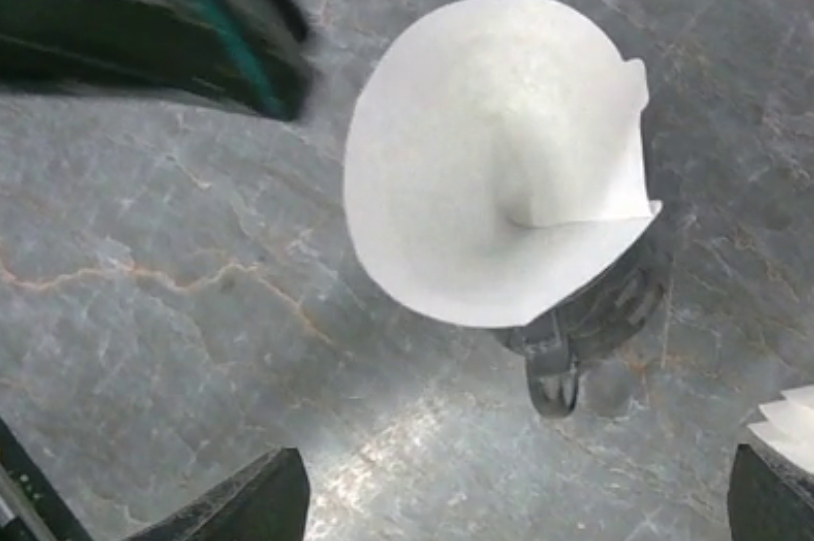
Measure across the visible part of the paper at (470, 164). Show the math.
Physical size ≈ 9.9 cm
Opposite edges: (346, 176), (640, 148)
Size in pixels = sqrt((640 - 346)^2 + (176 - 148)^2) = 295 px
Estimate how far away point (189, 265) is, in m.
0.518
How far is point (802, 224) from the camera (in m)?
0.458
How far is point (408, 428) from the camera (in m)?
0.487
